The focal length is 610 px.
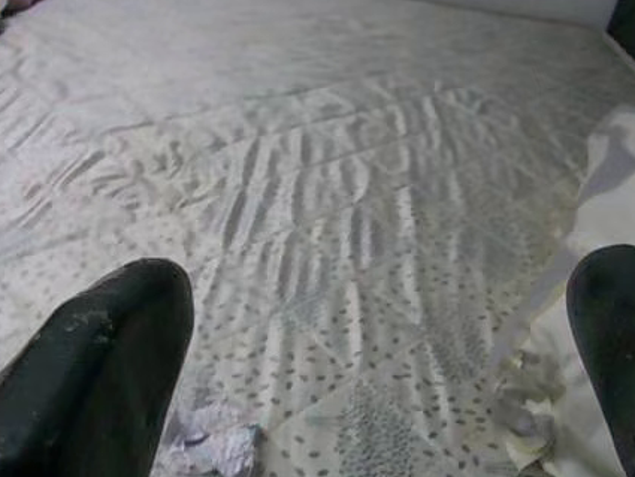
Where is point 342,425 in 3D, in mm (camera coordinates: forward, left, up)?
(485, -20, -150)

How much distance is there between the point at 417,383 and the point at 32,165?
0.504m

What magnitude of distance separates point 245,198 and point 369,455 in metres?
0.353

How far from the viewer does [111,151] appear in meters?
0.762

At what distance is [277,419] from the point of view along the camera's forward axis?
0.482 meters

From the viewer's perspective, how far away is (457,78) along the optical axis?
1.091 meters

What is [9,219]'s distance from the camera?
0.640 metres

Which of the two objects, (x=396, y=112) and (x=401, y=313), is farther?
(x=396, y=112)

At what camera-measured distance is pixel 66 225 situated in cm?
64.3

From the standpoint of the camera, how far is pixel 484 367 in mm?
554

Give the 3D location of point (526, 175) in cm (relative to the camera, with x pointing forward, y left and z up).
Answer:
(85.0, -29.5, 8.8)

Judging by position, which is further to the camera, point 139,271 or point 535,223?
point 535,223

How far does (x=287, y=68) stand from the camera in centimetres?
102.5

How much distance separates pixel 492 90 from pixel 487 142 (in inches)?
8.00

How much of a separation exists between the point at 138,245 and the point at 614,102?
911mm

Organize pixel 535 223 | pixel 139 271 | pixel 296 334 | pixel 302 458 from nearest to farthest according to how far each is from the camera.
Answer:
pixel 139 271, pixel 302 458, pixel 296 334, pixel 535 223

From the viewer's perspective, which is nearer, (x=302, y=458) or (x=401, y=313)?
(x=302, y=458)

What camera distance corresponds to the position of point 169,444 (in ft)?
1.491

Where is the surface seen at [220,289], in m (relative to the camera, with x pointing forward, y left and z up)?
(0.592, 0.093, -0.049)

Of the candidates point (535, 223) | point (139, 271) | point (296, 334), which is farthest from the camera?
point (535, 223)

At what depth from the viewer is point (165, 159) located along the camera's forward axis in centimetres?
76.4

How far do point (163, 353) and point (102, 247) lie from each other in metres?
0.563

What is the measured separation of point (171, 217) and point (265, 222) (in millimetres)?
102
